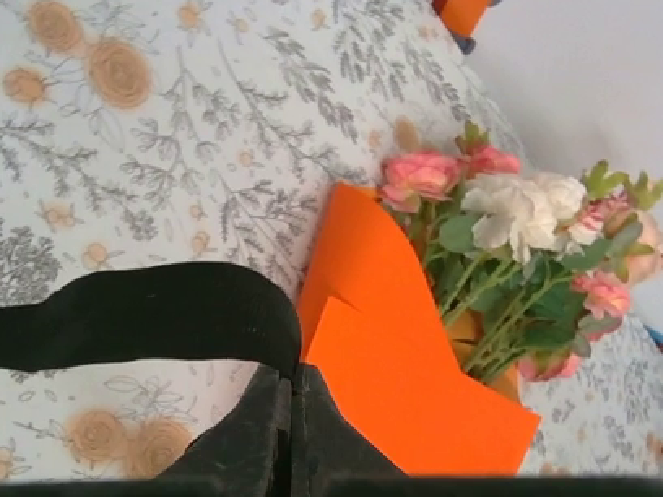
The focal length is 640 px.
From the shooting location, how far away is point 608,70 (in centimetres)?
60.0

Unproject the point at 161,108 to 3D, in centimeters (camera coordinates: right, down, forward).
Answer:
(-10.2, -8.3, 37.9)

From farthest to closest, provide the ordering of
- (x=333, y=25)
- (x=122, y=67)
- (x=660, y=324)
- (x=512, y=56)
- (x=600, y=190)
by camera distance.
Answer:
1. (x=660, y=324)
2. (x=512, y=56)
3. (x=600, y=190)
4. (x=333, y=25)
5. (x=122, y=67)

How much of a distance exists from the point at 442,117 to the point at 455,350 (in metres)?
0.21

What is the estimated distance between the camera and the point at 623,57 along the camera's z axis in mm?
586

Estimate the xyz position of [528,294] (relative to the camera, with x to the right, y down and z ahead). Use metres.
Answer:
(0.164, 0.040, 0.544)

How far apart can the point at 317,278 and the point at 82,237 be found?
0.15 meters

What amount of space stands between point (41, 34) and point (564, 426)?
2.081 ft

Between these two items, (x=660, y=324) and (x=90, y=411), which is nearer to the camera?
(x=90, y=411)

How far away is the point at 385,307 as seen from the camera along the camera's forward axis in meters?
0.43

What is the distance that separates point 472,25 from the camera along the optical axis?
608 mm

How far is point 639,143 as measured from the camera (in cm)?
65.5

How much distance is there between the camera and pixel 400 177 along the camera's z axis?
494 mm

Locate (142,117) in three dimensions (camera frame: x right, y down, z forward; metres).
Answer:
(-0.110, -0.076, 0.368)

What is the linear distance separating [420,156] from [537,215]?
0.10 m

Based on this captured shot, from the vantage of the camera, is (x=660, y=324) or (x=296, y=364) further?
(x=660, y=324)

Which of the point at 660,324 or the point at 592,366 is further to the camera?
the point at 660,324

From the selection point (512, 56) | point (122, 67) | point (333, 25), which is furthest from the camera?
point (512, 56)

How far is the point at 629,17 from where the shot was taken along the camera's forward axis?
0.55 m

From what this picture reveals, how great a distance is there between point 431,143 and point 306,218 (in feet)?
0.56

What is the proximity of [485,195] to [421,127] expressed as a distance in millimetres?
107

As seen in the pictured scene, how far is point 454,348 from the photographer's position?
1.714ft

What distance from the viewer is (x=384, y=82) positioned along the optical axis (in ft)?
1.74
